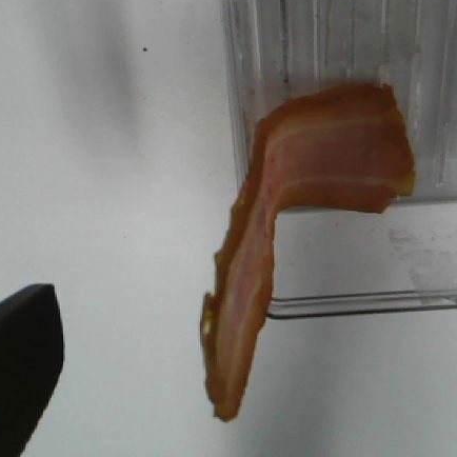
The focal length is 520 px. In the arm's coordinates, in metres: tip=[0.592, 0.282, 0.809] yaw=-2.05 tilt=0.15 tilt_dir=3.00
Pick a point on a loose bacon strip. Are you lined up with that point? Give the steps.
Loose bacon strip: pixel (304, 158)
Where the gripper would land: (266, 285)
Gap right in the picture ≈ 0.016 m
Gap up in the picture ≈ 0.008 m
Picture right, in the arm's axes = (cos(yaw), sin(yaw)) = (cos(-2.05), sin(-2.05)) = (-0.461, -0.887)
Picture up, in the arm's axes = (-sin(yaw), cos(yaw)) = (0.887, -0.461)
Move = gap right * picture right + gap up * picture up = 0.016 * (-0.461, -0.887) + 0.008 * (0.887, -0.461) = (0.000, -0.018) m
New position = tip + move = (0.592, 0.282) + (0.000, -0.018) = (0.592, 0.264) m
Length of the move = sqrt(0.000^2 + (-0.018)^2) = 0.018 m
Lined up (within 0.02 m)? 0.018 < 0.02, so yes
